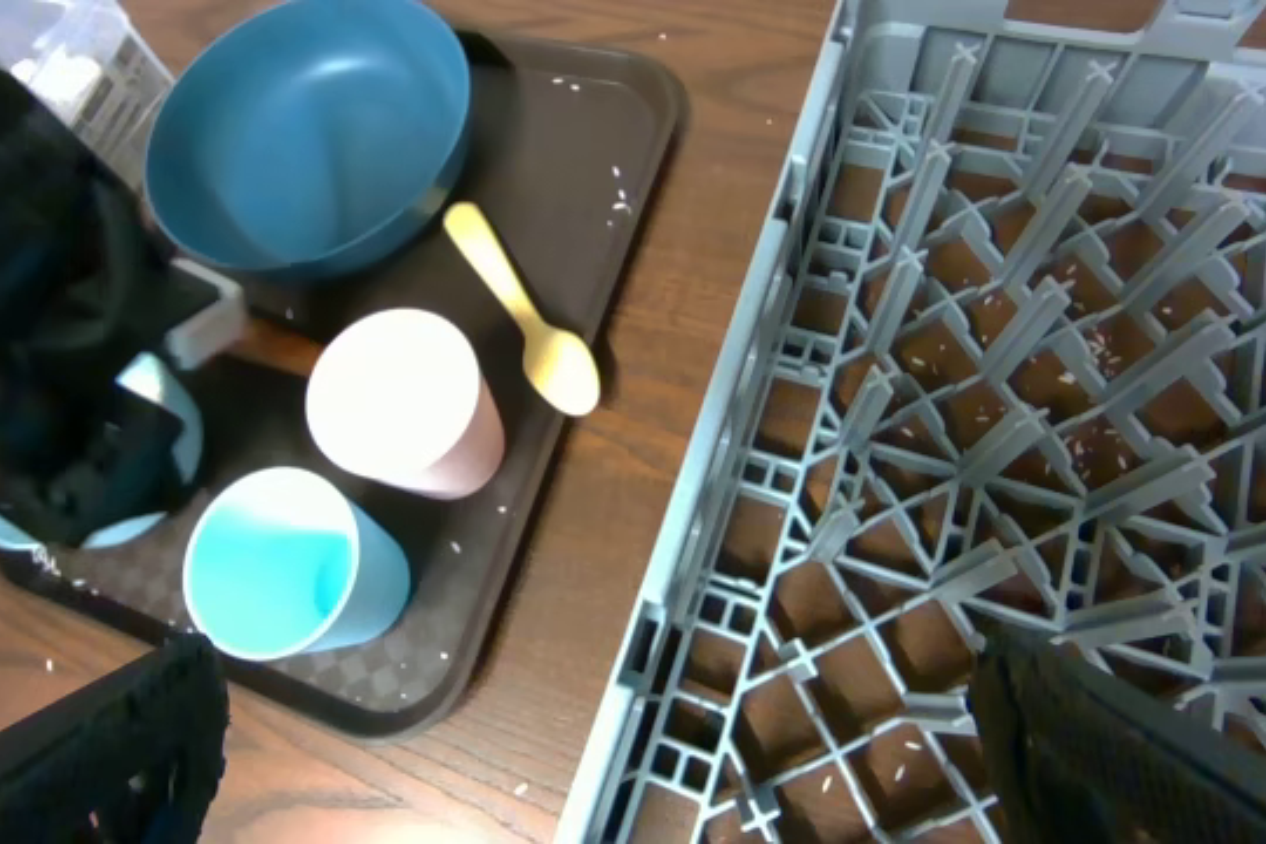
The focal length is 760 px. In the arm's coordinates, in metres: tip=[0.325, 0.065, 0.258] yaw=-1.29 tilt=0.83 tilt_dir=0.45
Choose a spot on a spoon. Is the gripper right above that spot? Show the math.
Spoon: at (556, 355)
Spot straight below the gripper: (689, 721)
Gap right in the image ≈ -0.060 m
Gap up in the image ≈ 0.172 m
Image right, in the arm's axes = (cos(yaw), sin(yaw)) = (cos(-1.29), sin(-1.29)) = (0.277, -0.961)
Image up, in the arm's axes = (-sin(yaw), cos(yaw)) = (0.961, 0.277)
Move = gap right × image right + gap up × image up = -0.060 × (0.277, -0.961) + 0.172 × (0.961, 0.277) = (0.149, 0.105) m
Goal = tip + move = (0.325, 0.065) + (0.149, 0.105) = (0.474, 0.170) m
Distance to move = √(0.149² + 0.105²) = 0.182 m
Lined up (within 0.02 m)? 0.182 ≥ 0.02, so no
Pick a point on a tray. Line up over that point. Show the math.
Tray: at (577, 106)
Spot straight below the gripper: (689, 721)
Gap right in the image ≈ -0.054 m
Gap up in the image ≈ 0.351 m
Image right, in the arm's axes = (cos(yaw), sin(yaw)) = (cos(-1.29), sin(-1.29)) = (0.277, -0.961)
Image up, in the arm's axes = (-sin(yaw), cos(yaw)) = (0.961, 0.277)
Move = gap right × image right + gap up × image up = -0.054 × (0.277, -0.961) + 0.351 × (0.961, 0.277) = (0.322, 0.149) m
Goal = tip + move = (0.325, 0.065) + (0.322, 0.149) = (0.647, 0.214) m
Distance to move = √(0.322² + 0.149²) = 0.355 m
Lined up already (within 0.02 m)? 0.355 ≥ 0.02, so no
